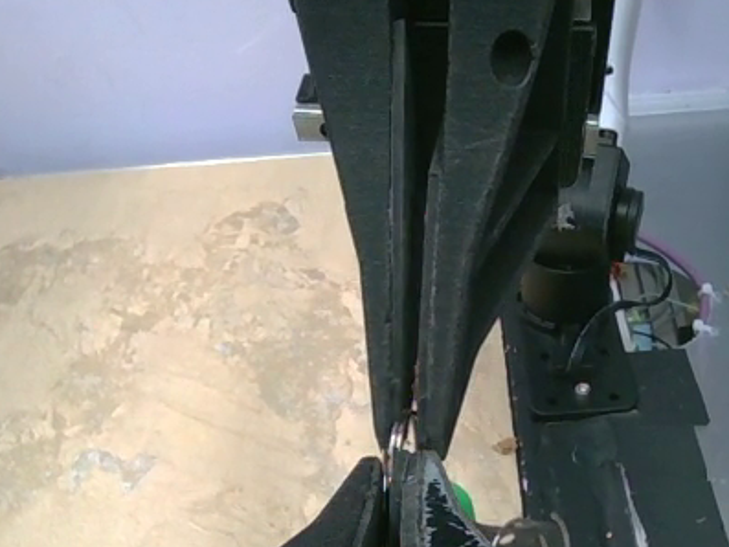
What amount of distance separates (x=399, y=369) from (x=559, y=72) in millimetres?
66

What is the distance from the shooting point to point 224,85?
793mm

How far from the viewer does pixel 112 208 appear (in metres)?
0.75

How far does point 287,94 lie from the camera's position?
796 mm

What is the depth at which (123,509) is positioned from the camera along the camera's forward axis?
1.636 feet

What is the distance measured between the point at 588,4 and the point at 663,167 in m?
0.56

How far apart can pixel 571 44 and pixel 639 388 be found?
0.39 meters

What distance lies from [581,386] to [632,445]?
5.4 cm

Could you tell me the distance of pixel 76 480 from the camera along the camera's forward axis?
0.52m

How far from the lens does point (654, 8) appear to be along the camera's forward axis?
0.71 m

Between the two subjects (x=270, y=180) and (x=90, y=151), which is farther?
(x=90, y=151)

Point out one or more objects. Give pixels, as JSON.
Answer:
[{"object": "tiny green-headed key", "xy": [456, 492]}]

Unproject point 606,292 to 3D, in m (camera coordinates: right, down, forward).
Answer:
(0.165, 0.013, 0.523)

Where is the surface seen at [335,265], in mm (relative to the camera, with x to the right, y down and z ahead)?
(-22, -6, 649)

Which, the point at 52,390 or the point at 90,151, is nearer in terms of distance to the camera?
the point at 52,390

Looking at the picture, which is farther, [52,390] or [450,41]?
[52,390]

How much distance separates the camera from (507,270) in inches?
6.74

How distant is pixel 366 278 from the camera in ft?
0.50
